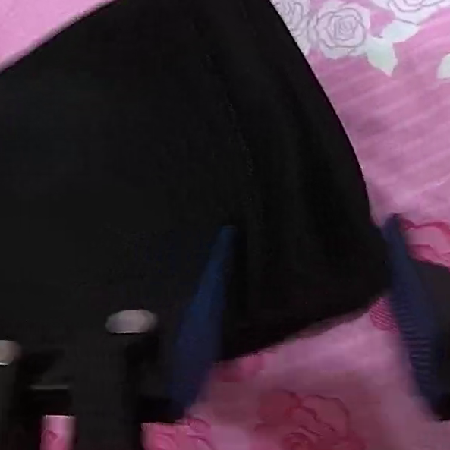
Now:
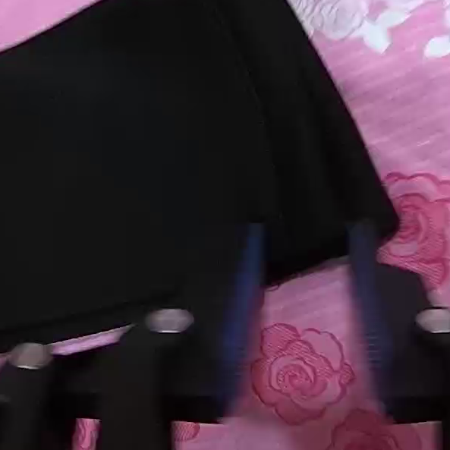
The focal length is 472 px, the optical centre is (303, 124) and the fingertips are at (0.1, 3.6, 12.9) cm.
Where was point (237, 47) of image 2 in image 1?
[222, 70]
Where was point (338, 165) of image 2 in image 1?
[330, 205]
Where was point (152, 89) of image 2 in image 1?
[131, 120]
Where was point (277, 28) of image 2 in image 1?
[259, 47]
